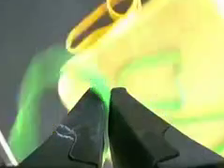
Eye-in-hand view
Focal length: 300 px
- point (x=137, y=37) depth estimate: 0.25 metres
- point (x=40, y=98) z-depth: 0.29 metres
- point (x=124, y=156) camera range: 0.08 metres
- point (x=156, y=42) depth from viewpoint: 0.25 metres
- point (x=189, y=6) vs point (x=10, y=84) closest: Point (x=189, y=6)
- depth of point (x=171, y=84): 0.26 metres
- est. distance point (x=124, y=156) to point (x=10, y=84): 0.23 metres
